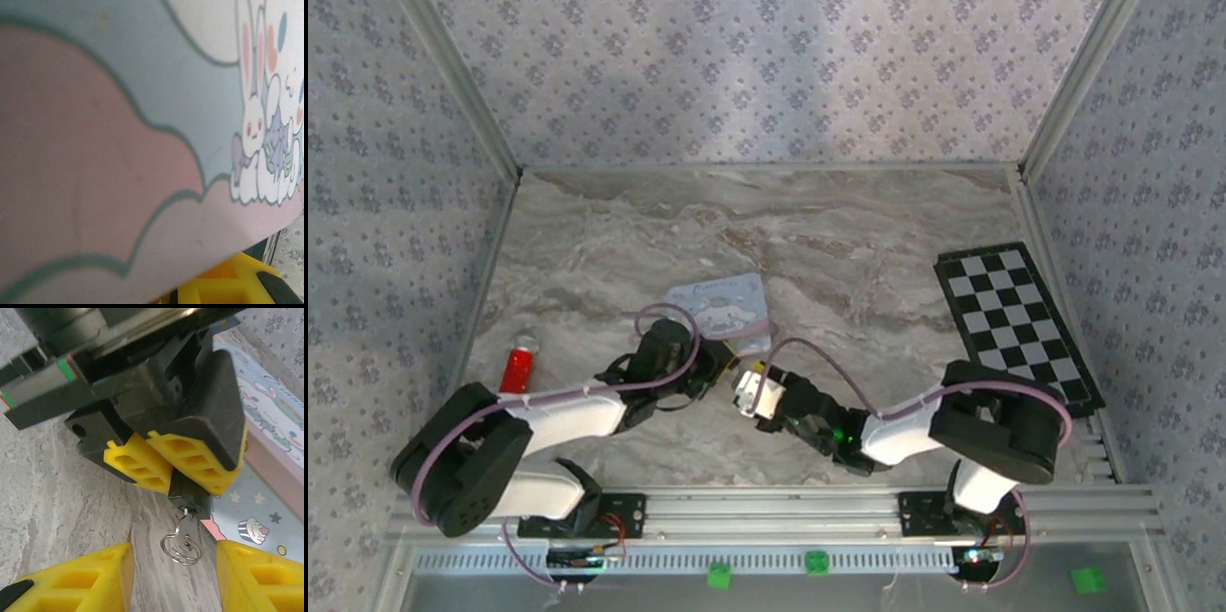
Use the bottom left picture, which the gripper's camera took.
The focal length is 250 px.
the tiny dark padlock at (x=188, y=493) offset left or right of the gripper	0.6 centimeters right
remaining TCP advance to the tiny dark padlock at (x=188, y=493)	3.2 centimeters
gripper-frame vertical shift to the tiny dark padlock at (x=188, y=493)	0.6 centimeters up
